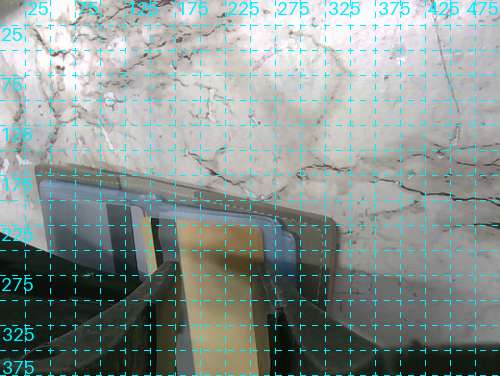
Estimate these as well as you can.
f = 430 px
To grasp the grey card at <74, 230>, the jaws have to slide left.
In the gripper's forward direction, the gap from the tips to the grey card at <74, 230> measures 55 mm.
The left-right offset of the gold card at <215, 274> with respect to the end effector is 2 mm to the left.
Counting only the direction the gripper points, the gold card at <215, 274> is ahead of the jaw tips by 8 mm.
